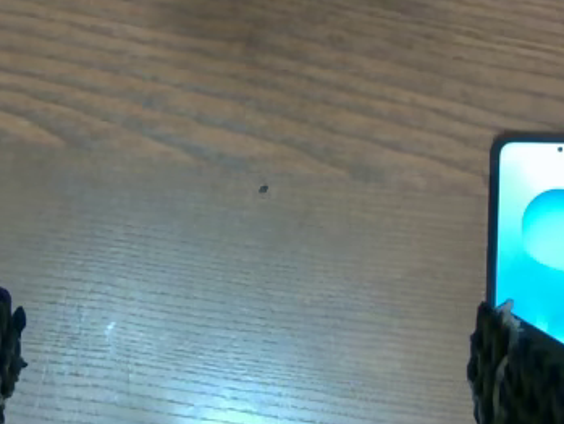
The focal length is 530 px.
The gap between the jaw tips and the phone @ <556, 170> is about 272 millimetres.
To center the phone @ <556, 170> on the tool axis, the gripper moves 176 millimetres to the right and 68 millimetres down.
